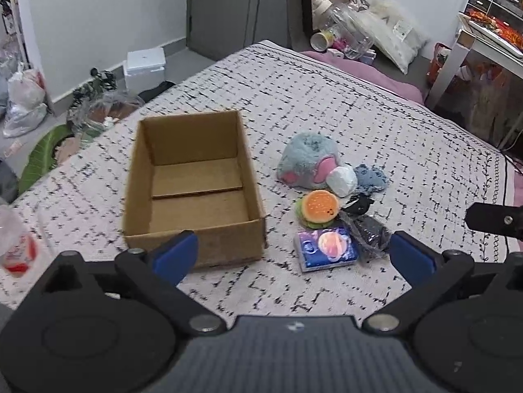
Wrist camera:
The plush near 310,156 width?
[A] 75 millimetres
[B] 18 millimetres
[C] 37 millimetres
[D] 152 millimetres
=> A
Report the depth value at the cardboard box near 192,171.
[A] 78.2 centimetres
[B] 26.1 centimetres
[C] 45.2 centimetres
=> C
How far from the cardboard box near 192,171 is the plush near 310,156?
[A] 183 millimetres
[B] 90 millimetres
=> A
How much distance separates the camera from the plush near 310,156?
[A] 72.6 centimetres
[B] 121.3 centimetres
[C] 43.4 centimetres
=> C
